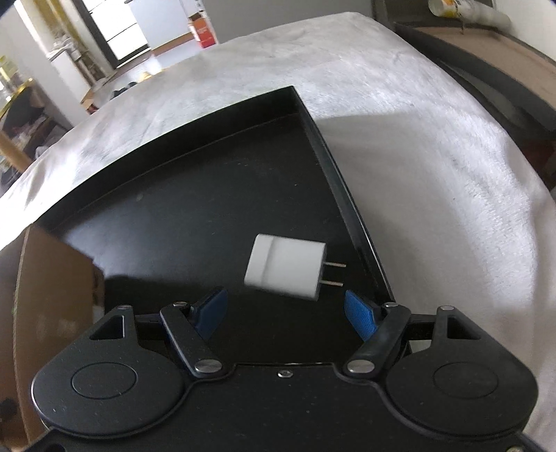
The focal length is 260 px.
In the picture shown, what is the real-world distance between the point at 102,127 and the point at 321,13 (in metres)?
1.261

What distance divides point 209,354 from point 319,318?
0.101m

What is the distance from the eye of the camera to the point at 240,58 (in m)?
0.355

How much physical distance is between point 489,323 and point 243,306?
16.1 centimetres

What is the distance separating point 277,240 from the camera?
0.530 feet

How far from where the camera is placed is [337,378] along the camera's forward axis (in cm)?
5.3

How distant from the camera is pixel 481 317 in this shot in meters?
0.118

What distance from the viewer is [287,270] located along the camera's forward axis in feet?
0.499

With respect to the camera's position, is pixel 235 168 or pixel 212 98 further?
pixel 212 98

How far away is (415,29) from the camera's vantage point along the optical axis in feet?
0.959

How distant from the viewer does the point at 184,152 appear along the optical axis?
0.799ft

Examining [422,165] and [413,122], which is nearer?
[422,165]

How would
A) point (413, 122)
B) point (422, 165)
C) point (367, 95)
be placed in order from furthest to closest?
point (367, 95)
point (413, 122)
point (422, 165)

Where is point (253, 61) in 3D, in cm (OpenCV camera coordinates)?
(-4.9, -25.8, 33.7)

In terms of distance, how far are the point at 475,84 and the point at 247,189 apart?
0.349 meters

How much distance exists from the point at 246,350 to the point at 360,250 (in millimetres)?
95

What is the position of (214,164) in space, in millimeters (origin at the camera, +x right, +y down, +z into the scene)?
(-65, -60, 228)

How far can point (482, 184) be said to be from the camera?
15.4 cm

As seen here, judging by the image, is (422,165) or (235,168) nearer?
(422,165)

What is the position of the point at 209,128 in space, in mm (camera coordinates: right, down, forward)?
(-72, -96, 229)

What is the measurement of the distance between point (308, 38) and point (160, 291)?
0.420 m

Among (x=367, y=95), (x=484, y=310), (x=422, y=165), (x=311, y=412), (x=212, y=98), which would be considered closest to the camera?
(x=311, y=412)

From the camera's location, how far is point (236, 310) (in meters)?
0.164
